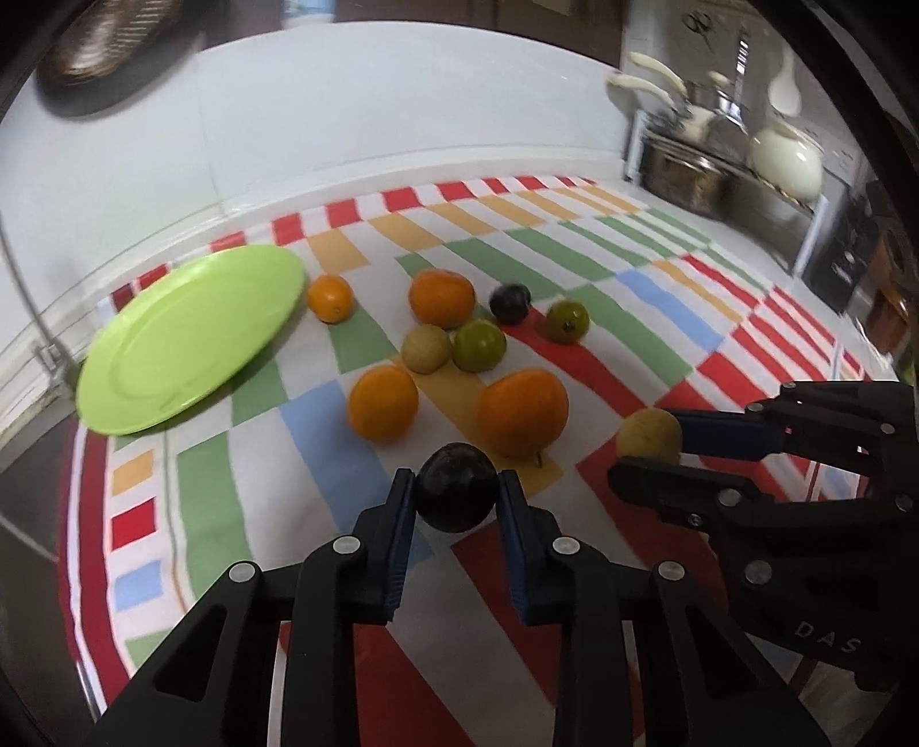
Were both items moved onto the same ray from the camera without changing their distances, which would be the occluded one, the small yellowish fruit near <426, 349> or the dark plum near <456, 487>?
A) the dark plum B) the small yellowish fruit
B
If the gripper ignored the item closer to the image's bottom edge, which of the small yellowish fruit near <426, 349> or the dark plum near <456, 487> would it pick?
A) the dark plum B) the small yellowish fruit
B
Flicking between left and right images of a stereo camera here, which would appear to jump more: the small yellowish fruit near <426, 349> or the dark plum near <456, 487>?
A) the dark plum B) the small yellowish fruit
A
